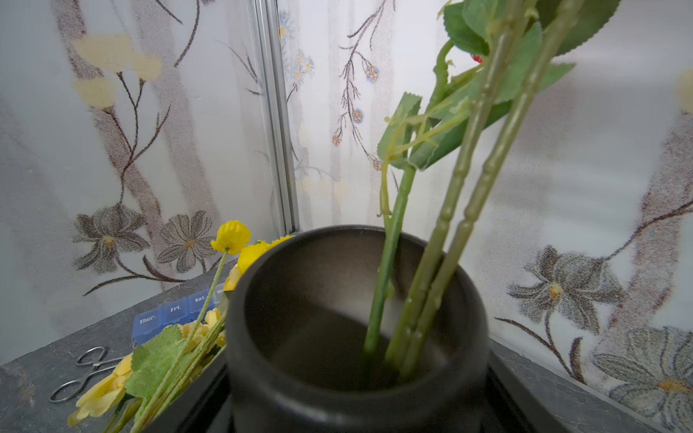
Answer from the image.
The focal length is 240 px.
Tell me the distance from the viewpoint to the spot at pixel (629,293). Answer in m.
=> 0.232 meters
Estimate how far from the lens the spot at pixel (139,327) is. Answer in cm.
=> 30.3 centimeters
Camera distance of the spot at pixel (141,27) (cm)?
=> 34.7 centimeters
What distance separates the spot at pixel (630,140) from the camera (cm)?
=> 21.4 centimeters
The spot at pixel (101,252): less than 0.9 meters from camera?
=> Yep
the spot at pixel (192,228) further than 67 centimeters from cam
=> Nope
